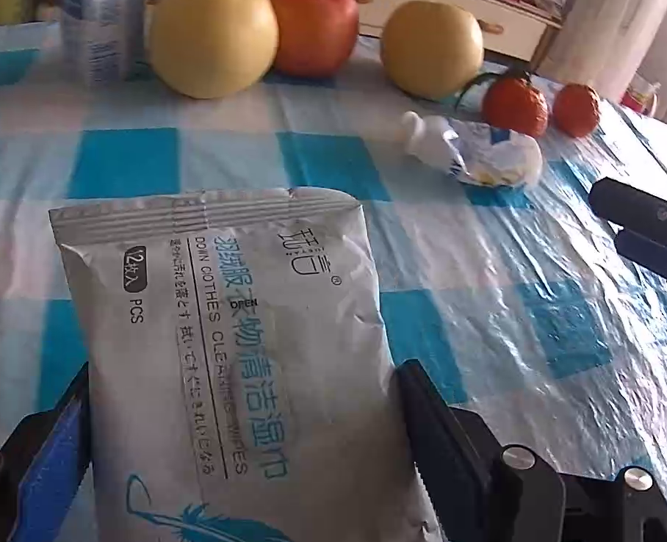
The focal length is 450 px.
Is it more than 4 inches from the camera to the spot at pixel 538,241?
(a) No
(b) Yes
(b)
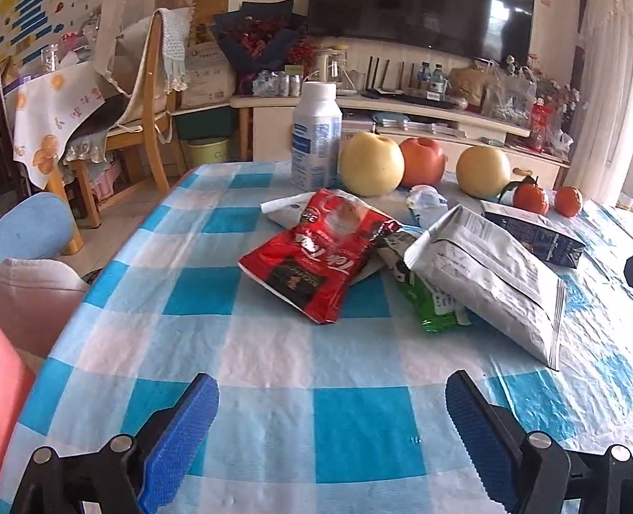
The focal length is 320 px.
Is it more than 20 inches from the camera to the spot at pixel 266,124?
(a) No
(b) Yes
(b)
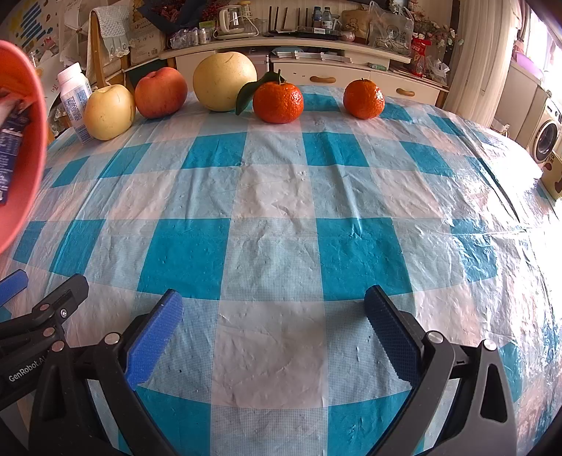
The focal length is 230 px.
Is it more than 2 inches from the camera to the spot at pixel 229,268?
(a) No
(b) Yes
(b)
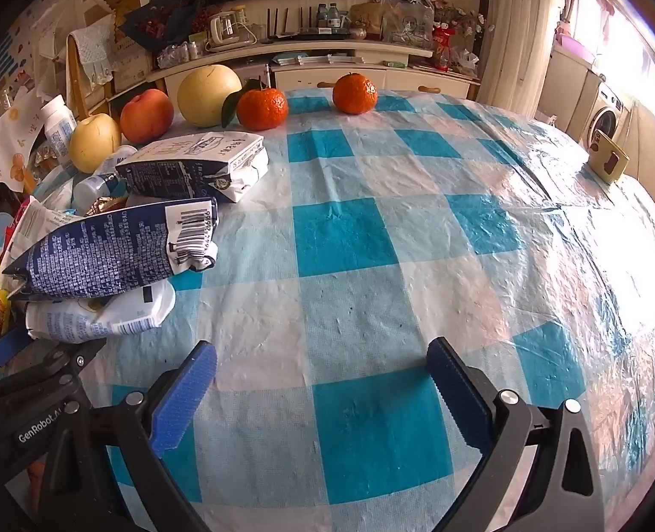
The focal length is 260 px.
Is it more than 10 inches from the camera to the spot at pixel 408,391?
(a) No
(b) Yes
(a)
